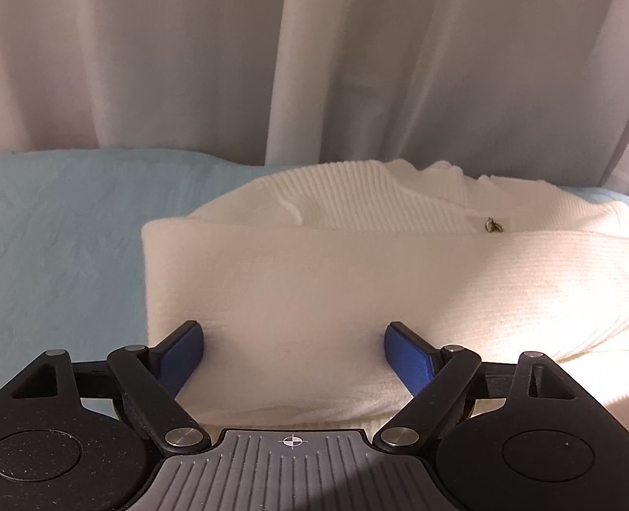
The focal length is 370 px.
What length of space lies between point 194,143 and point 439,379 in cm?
33.0

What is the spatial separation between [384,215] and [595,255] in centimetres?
15.8

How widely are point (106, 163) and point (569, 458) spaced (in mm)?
338

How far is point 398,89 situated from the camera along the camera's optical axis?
330 mm

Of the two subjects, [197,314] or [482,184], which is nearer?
[197,314]

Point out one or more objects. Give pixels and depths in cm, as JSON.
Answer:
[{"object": "white sweater", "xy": [339, 291], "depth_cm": 17.2}]

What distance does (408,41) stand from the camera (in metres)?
0.294

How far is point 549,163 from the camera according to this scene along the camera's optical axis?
39.8cm

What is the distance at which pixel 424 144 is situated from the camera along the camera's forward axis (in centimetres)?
37.6

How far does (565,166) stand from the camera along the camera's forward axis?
39.9 centimetres

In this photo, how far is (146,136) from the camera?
1.062 feet

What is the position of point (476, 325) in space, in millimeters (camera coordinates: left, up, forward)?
(-79, -35, 165)

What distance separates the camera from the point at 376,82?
324mm

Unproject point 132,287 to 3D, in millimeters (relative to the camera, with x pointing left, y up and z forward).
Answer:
(98, -18, 183)

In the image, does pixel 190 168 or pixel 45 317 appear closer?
pixel 45 317

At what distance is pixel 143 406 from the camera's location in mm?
68

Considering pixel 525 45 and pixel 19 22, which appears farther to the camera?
pixel 525 45

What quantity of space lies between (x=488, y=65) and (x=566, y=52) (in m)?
0.110
